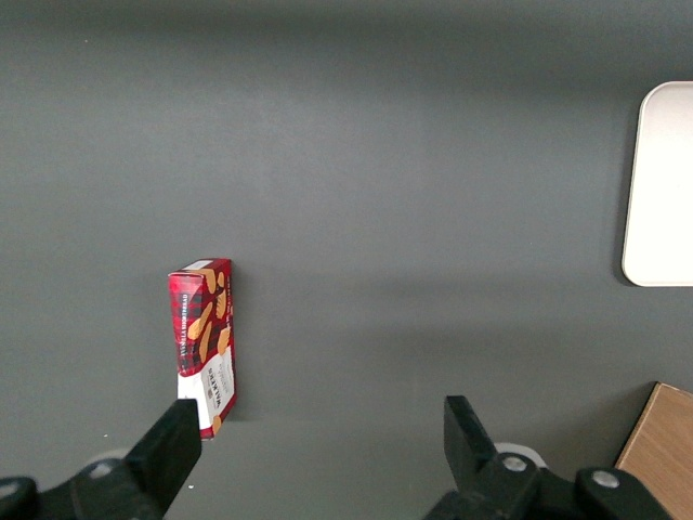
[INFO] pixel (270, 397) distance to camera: 57.5 centimetres
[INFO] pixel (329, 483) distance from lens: 59.5 centimetres
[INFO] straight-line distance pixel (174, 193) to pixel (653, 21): 62.9 centimetres
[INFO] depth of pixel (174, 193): 53.2 centimetres
